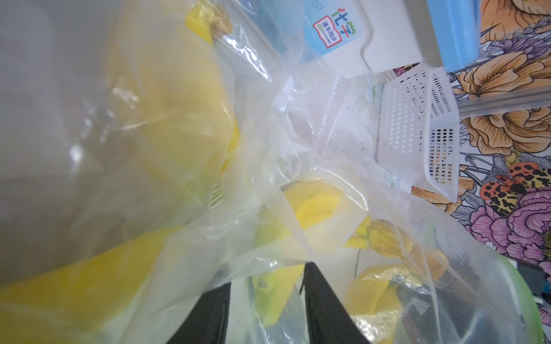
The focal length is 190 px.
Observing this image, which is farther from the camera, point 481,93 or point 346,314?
point 481,93

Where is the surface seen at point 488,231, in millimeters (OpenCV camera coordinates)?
(621, 173, 549)

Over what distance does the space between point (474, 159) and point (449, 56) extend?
689 mm

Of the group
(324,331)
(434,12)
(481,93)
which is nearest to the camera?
(324,331)

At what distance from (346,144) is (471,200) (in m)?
0.532

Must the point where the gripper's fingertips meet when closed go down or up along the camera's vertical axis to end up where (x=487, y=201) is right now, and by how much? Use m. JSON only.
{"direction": "down", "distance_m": 0.045}

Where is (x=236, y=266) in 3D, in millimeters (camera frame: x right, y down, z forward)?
(-26, 73, 151)

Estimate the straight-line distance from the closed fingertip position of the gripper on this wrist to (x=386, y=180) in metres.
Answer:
0.503

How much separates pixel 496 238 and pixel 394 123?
460 mm

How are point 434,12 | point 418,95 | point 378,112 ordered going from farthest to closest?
point 378,112 > point 418,95 > point 434,12

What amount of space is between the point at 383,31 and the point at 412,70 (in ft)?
1.104

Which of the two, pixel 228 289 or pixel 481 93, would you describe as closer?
pixel 228 289

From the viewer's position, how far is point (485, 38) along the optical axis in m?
0.448

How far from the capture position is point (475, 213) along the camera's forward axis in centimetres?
57.6

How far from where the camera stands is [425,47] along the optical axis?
159mm

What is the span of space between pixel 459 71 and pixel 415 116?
0.331 meters

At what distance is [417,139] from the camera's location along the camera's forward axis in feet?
1.207

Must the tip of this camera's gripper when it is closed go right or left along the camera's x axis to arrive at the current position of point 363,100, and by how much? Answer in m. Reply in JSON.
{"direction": "right", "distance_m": 0.202}

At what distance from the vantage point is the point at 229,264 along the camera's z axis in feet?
0.480

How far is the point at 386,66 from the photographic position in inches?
7.55

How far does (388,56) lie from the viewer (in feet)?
0.587

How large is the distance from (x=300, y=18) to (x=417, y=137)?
325 mm

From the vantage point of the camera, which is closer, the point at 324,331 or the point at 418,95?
the point at 324,331

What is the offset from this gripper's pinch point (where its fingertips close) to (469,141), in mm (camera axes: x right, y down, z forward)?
(652, -127, 534)

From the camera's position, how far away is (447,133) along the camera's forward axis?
0.600 meters

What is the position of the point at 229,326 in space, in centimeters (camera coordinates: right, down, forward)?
(-3.6, 13.7, 17.6)

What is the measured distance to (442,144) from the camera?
0.601m
